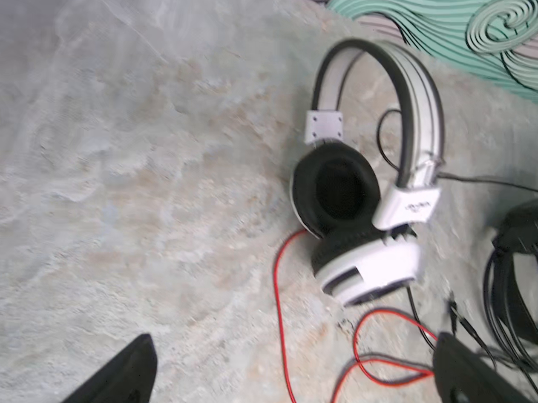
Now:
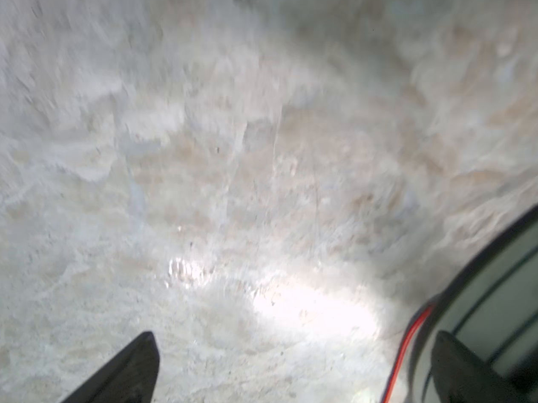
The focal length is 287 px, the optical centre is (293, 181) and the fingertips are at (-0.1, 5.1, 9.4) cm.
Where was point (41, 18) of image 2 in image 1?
[66, 115]
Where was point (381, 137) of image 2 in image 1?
[254, 167]
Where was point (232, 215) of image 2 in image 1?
[175, 216]
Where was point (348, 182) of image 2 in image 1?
[243, 190]
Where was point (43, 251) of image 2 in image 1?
[21, 259]
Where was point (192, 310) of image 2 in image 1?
[143, 292]
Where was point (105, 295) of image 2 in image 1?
[69, 290]
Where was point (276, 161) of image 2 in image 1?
[200, 181]
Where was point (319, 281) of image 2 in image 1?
[234, 254]
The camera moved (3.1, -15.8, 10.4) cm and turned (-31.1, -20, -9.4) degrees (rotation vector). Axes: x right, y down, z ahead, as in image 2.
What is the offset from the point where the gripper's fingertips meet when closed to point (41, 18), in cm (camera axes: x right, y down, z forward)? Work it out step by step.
In image 1: (66, 115)
Lens distortion: small
Corrected for the turn = (66, 115) rotated by (31.1, 20, 9.4) degrees = (180, -94)
Disparity in x = 180 - 41 = 139 px
Pixels from centre = 180 - 293 = -113 px
Depth = (focal length * move right - pixels from centre * move ahead) / disparity = (287 * 3.1 - (-113) * 10.4) / 139 = (889.7 - (-1175.2)) / 139 = 2064.9 / 139 = 14.9 cm
Right of the camera: about -13.1 cm
Down from the camera: about -7.9 cm
From the fingertips = (right, down, depth) - fingertips = (-13.1, -7.9, 14.9) - (-0.1, 5.1, 9.4) = (-13.0, -13.0, 5.5) cm
Between the fingers? no
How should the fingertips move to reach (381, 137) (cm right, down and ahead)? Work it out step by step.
In image 1: (254, 167)
Lens distortion: small
Corrected for the turn = (254, 167) rotated by (31.1, 20, 9.4) degrees = (379, -14)
Disparity in y = -14 - 137 = -151 px
Pixels from centre = -14 - 181 = -195 px
Depth = (focal length * move down - pixels from centre * move ahead) / disparity = (287 * (-15.8) - (-195) * 10.4) / (-151) = (-4534.6 - (-2028)) / (-151) = -2506.6 / (-151) = 16.6 cm
Right of the camera: about 5.0 cm
Down from the camera: about -2.4 cm
From the fingertips = (right, down, depth) - fingertips = (5.0, -2.4, 16.6) - (-0.1, 5.1, 9.4) = (5.1, -7.5, 7.2) cm
Between the fingers? no
